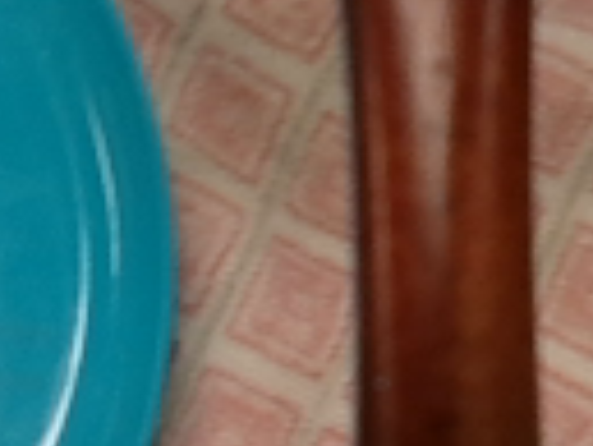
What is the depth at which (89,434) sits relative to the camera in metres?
0.208

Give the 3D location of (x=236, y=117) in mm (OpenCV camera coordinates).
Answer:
(-9, -16, 216)

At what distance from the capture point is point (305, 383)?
21.4 centimetres

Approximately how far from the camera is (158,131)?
203 millimetres

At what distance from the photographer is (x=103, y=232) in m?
0.207

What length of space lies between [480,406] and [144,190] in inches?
4.85

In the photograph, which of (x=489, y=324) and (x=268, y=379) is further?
(x=268, y=379)

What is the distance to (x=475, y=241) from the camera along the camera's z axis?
3.41 inches

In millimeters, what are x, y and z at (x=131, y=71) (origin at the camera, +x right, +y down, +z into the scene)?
(-24, -22, 201)

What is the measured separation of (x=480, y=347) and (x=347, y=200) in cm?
13.0

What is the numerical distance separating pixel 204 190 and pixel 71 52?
2.9 cm

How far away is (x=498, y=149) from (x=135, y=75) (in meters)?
0.121

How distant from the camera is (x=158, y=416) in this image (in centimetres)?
20.8

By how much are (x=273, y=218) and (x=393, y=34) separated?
12.9 centimetres

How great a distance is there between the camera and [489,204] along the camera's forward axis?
0.285 feet

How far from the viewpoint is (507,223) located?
0.088 m

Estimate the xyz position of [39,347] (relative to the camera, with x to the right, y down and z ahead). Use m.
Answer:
(-0.038, 0.018, 0.209)

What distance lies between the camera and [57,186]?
0.207 metres

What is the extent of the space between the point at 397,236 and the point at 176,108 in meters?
0.131
